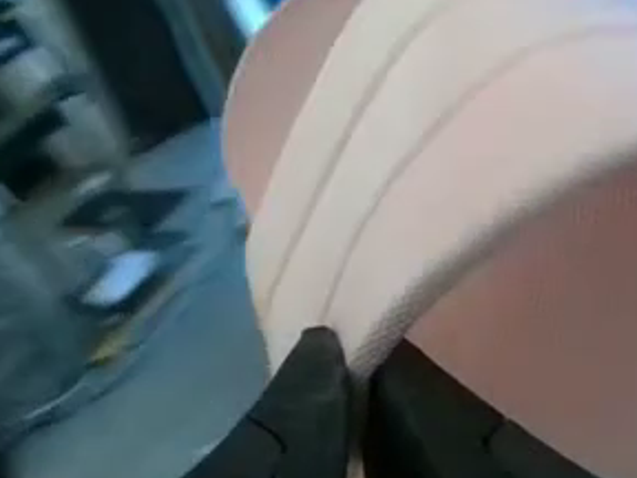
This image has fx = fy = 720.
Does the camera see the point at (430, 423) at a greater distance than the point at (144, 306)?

No.

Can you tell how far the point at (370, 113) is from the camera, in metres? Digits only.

0.120

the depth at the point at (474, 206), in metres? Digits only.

0.094

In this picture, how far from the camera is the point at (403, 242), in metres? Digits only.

0.100

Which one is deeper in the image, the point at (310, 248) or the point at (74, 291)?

point at (74, 291)

